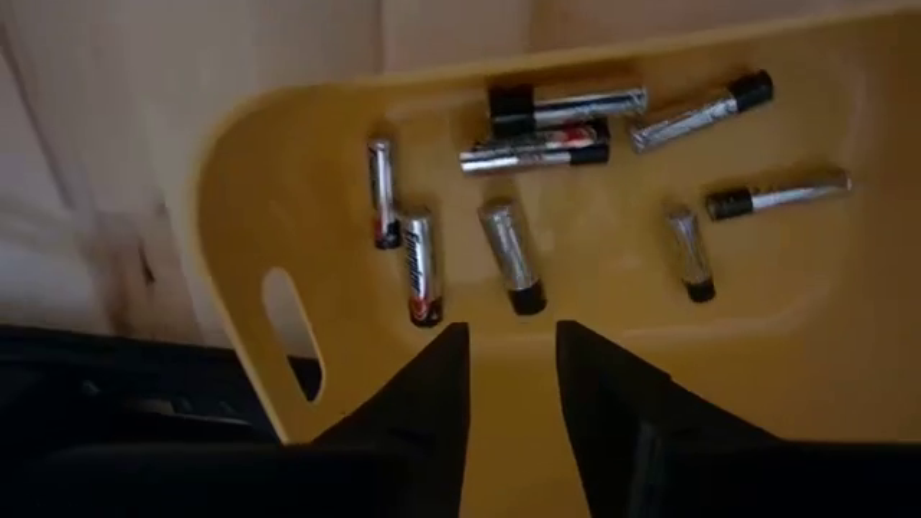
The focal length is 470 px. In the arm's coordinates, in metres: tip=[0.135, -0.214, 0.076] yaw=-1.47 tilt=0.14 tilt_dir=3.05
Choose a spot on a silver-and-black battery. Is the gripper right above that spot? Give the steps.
Silver-and-black battery: at (500, 217)
Going straight down, the gripper lands at: (496, 224)
Error right in the picture ≈ 0.001 m
Error up in the picture ≈ 0.002 m
Picture right, in the arm's axes = (cos(yaw), sin(yaw)) = (cos(-1.47), sin(-1.47)) = (0.101, -0.995)
Picture up, in the arm's axes = (-sin(yaw), cos(yaw)) = (0.995, 0.101)
Move = error right × picture right + error up × picture up = 0.001 × (0.101, -0.995) + 0.002 × (0.995, 0.101) = (0.002, -0.001) m
New position = tip + move = (0.135, -0.214) + (0.002, -0.001) = (0.137, -0.215) m
Distance to move = √(0.002² + (-0.001)²) = 0.002 m
Lined up (within 0.02 m)? 0.002 < 0.02, so yes
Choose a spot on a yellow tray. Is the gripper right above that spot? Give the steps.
Yellow tray: at (797, 351)
Going straight down, the gripper lands at: (496, 224)
Error right in the picture ≈ 0.119 m
Error up in the picture ≈ -0.048 m
Picture right, in the arm's axes = (cos(yaw), sin(yaw)) = (cos(-1.47), sin(-1.47)) = (0.101, -0.995)
Picture up, in the arm's axes = (-sin(yaw), cos(yaw)) = (0.995, 0.101)
Move = error right × picture right + error up × picture up = 0.119 × (0.101, -0.995) + (-0.048) × (0.995, 0.101) = (-0.036, -0.123) m
New position = tip + move = (0.135, -0.214) + (-0.036, -0.123) = (0.099, -0.337) m
Distance to move = √((-0.036)² + (-0.123)²) = 0.128 m
Lined up (within 0.02 m)? 0.128 ≥ 0.02, so no
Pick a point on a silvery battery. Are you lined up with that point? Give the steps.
Silvery battery: at (384, 222)
Going straight down, the gripper lands at: (496, 224)
Error right in the picture ≈ -0.041 m
Error up in the picture ≈ 0.000 m
Picture right, in the arm's axes = (cos(yaw), sin(yaw)) = (cos(-1.47), sin(-1.47)) = (0.101, -0.995)
Picture up, in the arm's axes = (-sin(yaw), cos(yaw)) = (0.995, 0.101)
Move = error right × picture right + error up × picture up = -0.041 × (0.101, -0.995) + 0.000 × (0.995, 0.101) = (-0.004, 0.041) m
New position = tip + move = (0.135, -0.214) + (-0.004, 0.041) = (0.131, -0.173) m
Distance to move = √((-0.004)² + 0.041²) = 0.041 m
Lined up (within 0.02 m)? 0.041 ≥ 0.02, so no
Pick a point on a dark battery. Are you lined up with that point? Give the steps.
Dark battery: at (523, 114)
Going straight down, the gripper lands at: (496, 224)
Error right in the picture ≈ 0.007 m
Error up in the picture ≈ 0.040 m
Picture right, in the arm's axes = (cos(yaw), sin(yaw)) = (cos(-1.47), sin(-1.47)) = (0.101, -0.995)
Picture up, in the arm's axes = (-sin(yaw), cos(yaw)) = (0.995, 0.101)
Move = error right × picture right + error up × picture up = 0.007 × (0.101, -0.995) + 0.040 × (0.995, 0.101) = (0.041, -0.003) m
New position = tip + move = (0.135, -0.214) + (0.041, -0.003) = (0.176, -0.217) m
Distance to move = √(0.041² + (-0.003)²) = 0.041 m
Lined up (within 0.02 m)? 0.041 ≥ 0.02, so no
